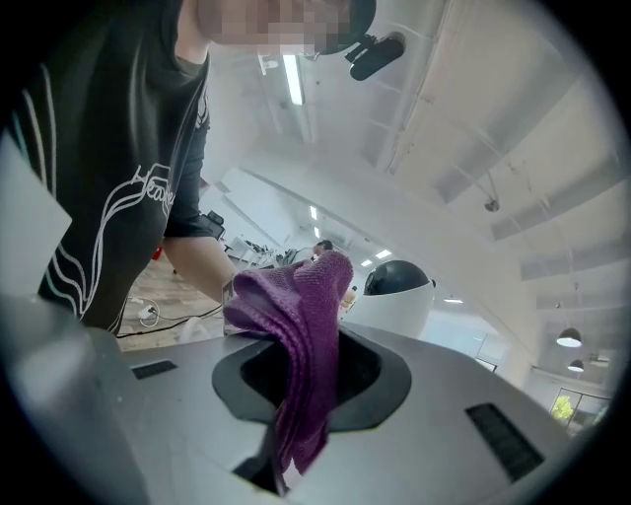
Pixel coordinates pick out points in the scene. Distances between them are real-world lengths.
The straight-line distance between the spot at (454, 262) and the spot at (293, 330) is three hundred twenty-two centimetres.
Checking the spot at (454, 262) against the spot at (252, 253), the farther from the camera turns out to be the spot at (252, 253).
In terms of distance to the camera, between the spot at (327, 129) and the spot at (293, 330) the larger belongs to the spot at (327, 129).
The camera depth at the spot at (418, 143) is one hundred seventy centimetres.
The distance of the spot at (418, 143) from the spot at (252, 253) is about four hundred eighty-seven centimetres.
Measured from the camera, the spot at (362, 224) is two hundred thirty-eight centimetres away.
